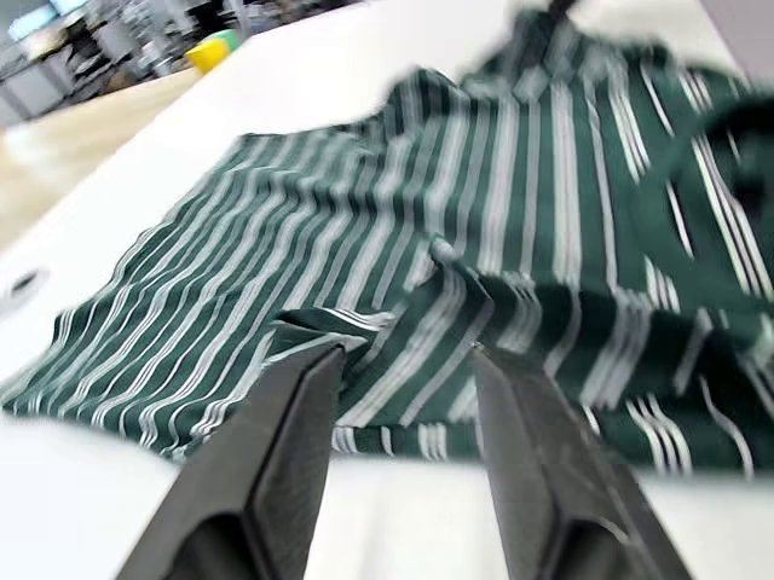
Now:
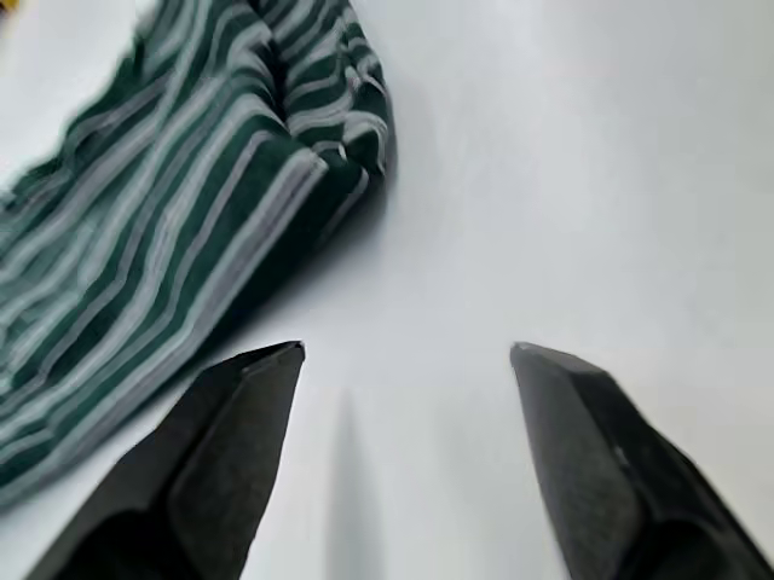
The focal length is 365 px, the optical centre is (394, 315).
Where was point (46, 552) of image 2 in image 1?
on the gripper
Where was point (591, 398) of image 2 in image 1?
on the gripper
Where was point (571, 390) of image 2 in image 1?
on the gripper
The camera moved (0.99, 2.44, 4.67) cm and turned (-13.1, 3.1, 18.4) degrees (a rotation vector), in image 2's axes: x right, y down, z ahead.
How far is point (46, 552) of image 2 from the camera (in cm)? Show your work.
Match in image 1: it moves with the camera, so can't triangulate
Depth ≈ 4.5 cm
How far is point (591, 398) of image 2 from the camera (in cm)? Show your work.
Match in image 1: it moves with the camera, so can't triangulate
Depth ≈ 6.3 cm
